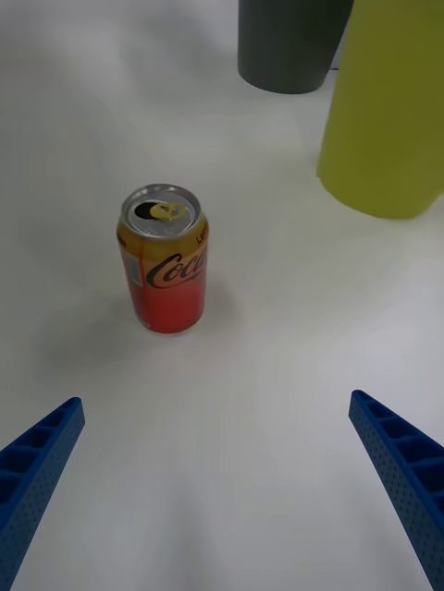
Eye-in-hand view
| far object the surface at column 33, row 243 vs the surface at column 212, row 397 | The surface at column 33, row 243 |
| the surface at column 313, row 211 camera range | 17.5 inches |
| the surface at column 38, row 250 depth | 14.7 inches |
| nearest to cam (the surface at column 199, row 446|the surface at column 58, row 163) | The surface at column 199, row 446 |
